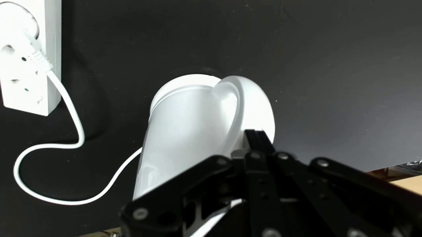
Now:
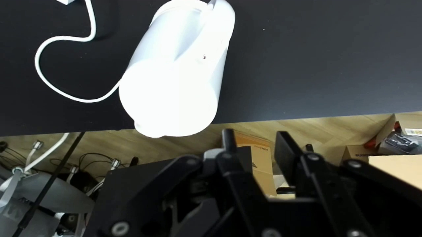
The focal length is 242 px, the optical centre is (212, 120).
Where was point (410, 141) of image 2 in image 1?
[420, 160]
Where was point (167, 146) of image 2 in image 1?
hidden
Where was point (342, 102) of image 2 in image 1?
[372, 157]
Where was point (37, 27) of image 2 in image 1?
[13, 138]
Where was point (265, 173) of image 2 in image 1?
hidden
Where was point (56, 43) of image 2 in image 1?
[37, 151]
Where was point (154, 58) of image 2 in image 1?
hidden
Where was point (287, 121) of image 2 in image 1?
hidden
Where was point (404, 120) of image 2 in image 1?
hidden
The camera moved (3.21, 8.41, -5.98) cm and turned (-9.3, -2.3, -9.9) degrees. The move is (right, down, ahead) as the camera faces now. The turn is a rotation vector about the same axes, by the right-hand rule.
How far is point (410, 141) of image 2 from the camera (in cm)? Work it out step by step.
Match in image 1: (420, 160)
Lens distortion: small
With the camera's turn undone = (420, 160) rotated by (9.3, 2.3, 9.9) degrees = (425, 157)
Shift in y = 157 - 141 = 16 px
Pixels from centre = 157 - 120 = 37 px
Depth = (focal length * move down - pixels from centre * move ahead) / shift = (242 * 8.41 - 37 * (-5.98)) / 16 = (2035.22 - (-221.26)) / 16 = 2256.48 / 16 = 141.0 cm
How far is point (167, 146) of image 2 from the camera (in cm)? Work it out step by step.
Match in image 1: hidden, so can't triangulate
Depth by eye ≈ 203.8 cm
